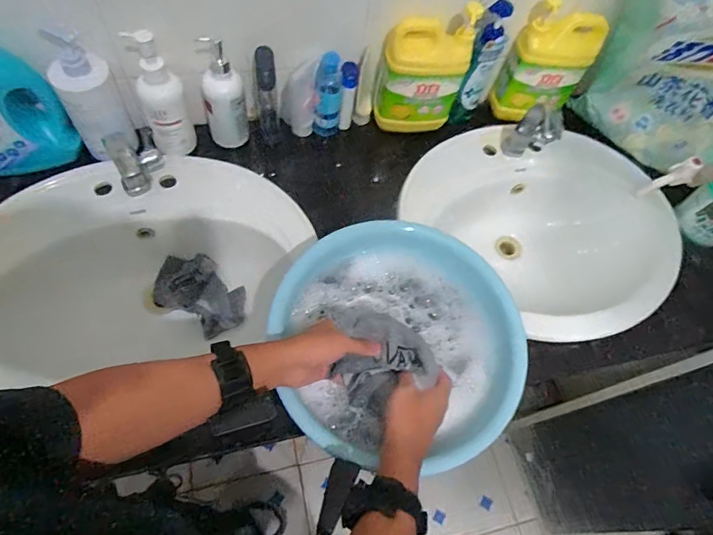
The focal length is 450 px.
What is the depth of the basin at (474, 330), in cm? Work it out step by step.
Opposite edges: (267, 336), (526, 336)
Real size ≈ 34.5 cm
Size in pixels = 526 - 267 = 259 px
Depth = focal length × real size / size in pixels = 450 × 34.5 / 259 = 59.9 cm
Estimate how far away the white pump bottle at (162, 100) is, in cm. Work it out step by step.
Opposite edges: (141, 29), (178, 155)
Real size ≈ 21.5 cm
Size in pixels = √((178 - 141)² + (155 - 29)²) = 131 px
Depth = focal length × real size / size in pixels = 450 × 21.5 / 131 = 73.9 cm
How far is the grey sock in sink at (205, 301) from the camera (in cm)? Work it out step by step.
Opposite edges: (161, 266), (243, 322)
Real size ≈ 17.5 cm
Size in pixels = √((243 - 161)² + (322 - 266)²) = 99 px
Depth = focal length × real size / size in pixels = 450 × 17.5 / 99 = 79.5 cm
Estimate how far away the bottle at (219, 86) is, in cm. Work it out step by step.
Opposite edges: (216, 39), (229, 148)
Real size ≈ 18.9 cm
Size in pixels = √((229 - 216)² + (148 - 39)²) = 110 px
Depth = focal length × real size / size in pixels = 450 × 18.9 / 110 = 77.3 cm
